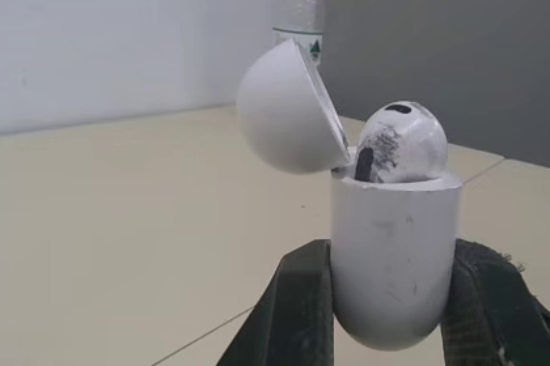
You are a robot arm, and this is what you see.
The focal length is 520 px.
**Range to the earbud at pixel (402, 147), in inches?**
3.0 in, roughly.

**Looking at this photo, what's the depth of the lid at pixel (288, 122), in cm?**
Approximately 7.3 cm.

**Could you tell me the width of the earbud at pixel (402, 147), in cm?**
Roughly 1.3 cm.

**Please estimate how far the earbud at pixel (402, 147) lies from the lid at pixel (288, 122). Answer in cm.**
I get 1.7 cm.

